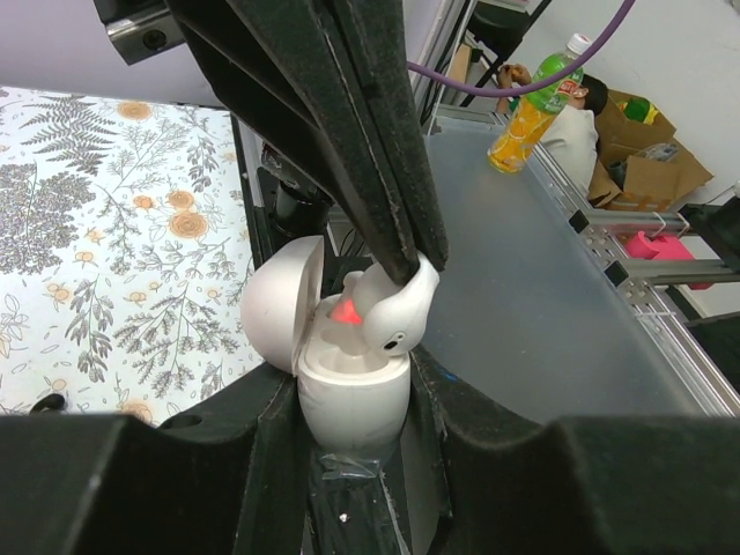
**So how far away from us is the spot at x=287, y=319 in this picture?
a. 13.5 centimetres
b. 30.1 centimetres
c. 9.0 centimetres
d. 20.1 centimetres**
c.

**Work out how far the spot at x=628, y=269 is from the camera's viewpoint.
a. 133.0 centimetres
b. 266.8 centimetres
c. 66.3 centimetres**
c.

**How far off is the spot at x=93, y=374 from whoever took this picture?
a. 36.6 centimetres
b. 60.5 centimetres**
a.

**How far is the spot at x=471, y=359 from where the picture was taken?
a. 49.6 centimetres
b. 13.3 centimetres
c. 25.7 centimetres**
a.

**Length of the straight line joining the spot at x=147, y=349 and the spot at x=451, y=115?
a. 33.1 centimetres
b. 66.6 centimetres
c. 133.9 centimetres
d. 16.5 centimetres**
b.

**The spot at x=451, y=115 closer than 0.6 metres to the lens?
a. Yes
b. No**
b.

